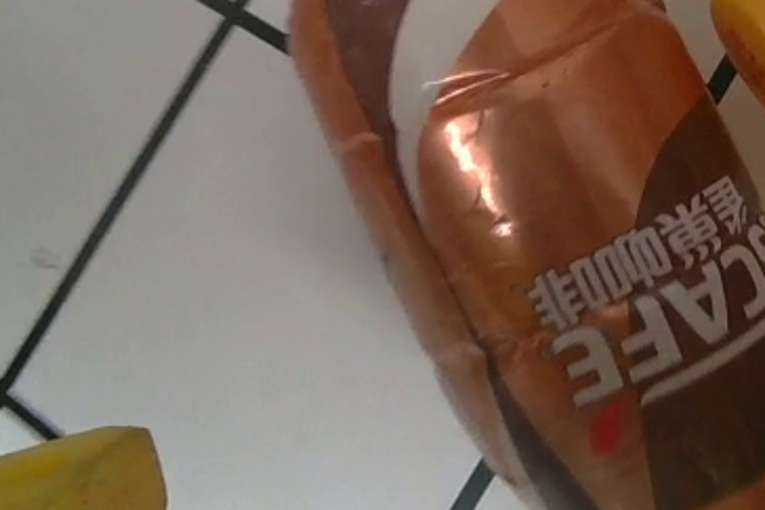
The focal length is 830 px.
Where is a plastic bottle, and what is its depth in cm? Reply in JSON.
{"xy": [595, 282], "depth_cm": 10.7}
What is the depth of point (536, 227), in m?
0.108
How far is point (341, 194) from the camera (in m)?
0.175
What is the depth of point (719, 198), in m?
0.111
